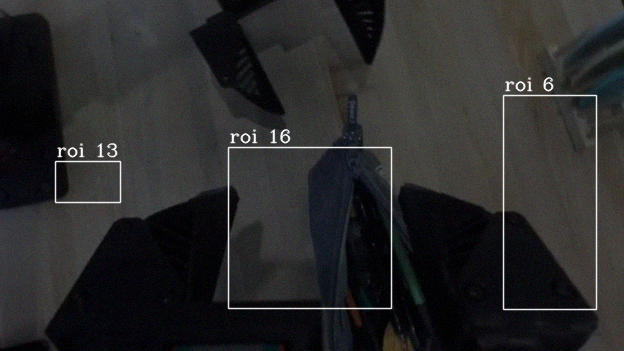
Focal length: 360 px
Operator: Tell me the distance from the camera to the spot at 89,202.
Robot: 14.0 inches
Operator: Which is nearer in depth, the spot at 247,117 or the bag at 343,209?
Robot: the bag at 343,209
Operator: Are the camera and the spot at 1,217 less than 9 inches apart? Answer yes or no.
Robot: no
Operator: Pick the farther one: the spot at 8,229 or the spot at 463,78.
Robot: the spot at 463,78
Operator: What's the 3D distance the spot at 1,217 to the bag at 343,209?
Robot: 13.1 inches
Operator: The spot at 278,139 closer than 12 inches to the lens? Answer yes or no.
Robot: no
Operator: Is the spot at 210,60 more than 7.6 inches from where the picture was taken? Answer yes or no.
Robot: yes
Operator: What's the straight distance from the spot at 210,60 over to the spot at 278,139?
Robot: 4.5 inches
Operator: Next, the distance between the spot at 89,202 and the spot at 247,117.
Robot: 7.0 inches
